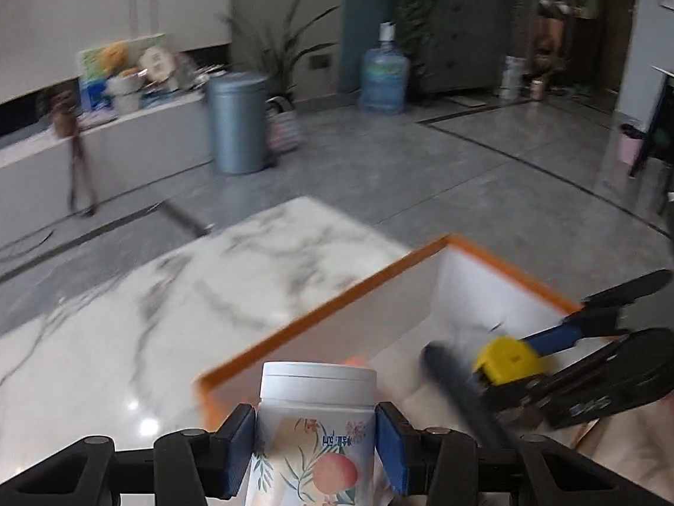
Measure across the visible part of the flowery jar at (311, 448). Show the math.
Physical span ≈ 3.7 cm
Edges: (258, 447), (374, 450)
Span in pixels = √((374 - 258)² + (450 - 447)²) = 116 px
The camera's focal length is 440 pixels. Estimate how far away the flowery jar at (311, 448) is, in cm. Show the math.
Distance = focal length · physical span / span in pixels = 440 · 3.7 / 116 = 14.0 cm
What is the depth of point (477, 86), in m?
2.92
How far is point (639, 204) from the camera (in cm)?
180.7
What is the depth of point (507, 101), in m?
3.12
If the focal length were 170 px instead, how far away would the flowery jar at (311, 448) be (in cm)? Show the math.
Distance = focal length · physical span / span in pixels = 170 · 3.7 / 116 = 5.4 cm
